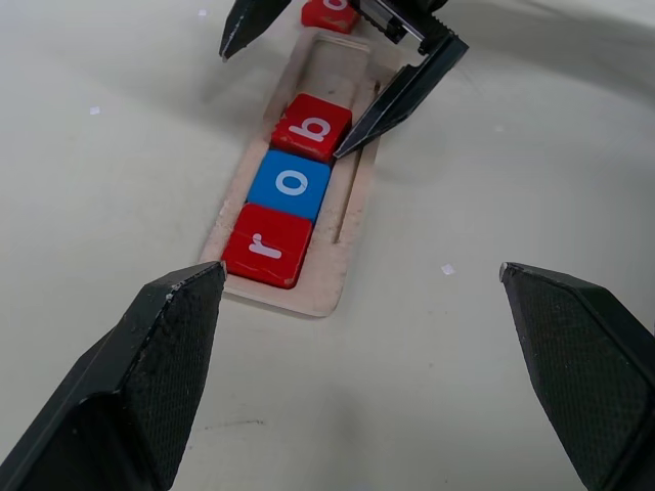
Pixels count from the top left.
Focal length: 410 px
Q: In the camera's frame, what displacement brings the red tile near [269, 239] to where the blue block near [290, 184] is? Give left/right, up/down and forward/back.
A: 0.007 m to the right, 0.026 m up, 0.014 m forward
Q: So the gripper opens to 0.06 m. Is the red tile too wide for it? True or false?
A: false
